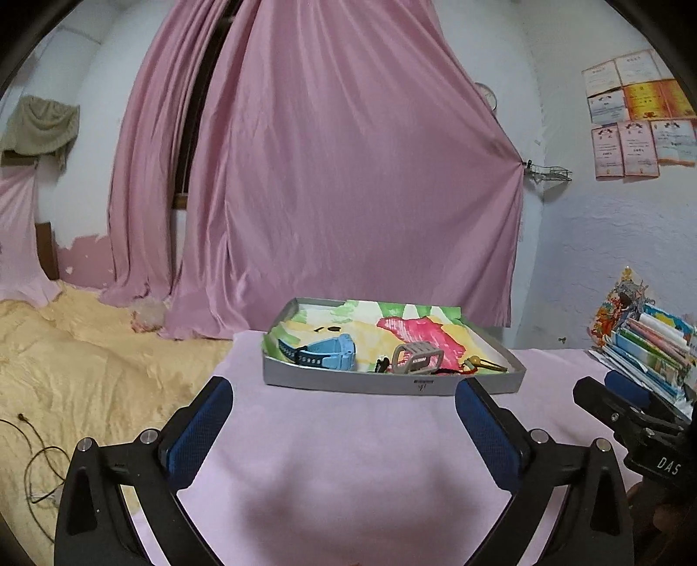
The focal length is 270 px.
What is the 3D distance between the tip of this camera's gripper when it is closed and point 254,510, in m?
0.121

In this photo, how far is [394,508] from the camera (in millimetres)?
149

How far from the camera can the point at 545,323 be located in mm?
1129

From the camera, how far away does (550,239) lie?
3.613 ft

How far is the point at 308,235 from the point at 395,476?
964 mm

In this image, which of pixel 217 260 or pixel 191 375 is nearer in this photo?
pixel 191 375

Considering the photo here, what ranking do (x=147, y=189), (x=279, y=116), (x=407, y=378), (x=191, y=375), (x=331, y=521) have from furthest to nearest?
1. (x=147, y=189)
2. (x=279, y=116)
3. (x=191, y=375)
4. (x=407, y=378)
5. (x=331, y=521)

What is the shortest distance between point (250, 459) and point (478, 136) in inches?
53.93

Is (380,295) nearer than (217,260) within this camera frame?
No

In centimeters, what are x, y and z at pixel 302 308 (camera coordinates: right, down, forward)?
(-7.8, 1.0, 49.9)

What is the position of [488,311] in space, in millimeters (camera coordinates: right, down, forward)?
(715, 38, 1193)

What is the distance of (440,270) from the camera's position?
113.0 centimetres

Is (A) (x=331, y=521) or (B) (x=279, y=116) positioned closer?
(A) (x=331, y=521)

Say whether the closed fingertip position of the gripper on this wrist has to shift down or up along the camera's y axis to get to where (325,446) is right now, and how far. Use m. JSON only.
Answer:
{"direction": "down", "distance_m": 0.088}

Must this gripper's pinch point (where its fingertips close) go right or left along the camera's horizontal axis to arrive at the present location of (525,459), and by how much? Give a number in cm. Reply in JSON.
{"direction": "right", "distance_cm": 5.3}

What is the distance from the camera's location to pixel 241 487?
149 mm

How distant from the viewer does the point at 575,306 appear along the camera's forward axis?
0.925 metres

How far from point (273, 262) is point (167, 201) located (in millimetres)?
708

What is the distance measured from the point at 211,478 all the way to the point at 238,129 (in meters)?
1.145

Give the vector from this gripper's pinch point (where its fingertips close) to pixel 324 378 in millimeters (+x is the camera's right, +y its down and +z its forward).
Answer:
(-21, 44, 143)

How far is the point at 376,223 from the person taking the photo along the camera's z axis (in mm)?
1063

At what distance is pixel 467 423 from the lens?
0.094m

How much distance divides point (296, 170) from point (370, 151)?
31.9 cm

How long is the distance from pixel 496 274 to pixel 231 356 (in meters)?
1.232

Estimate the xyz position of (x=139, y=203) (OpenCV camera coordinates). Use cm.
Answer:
(-111.9, -54.6, 106.8)

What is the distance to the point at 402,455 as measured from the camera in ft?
0.667

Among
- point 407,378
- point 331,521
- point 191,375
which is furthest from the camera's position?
point 191,375
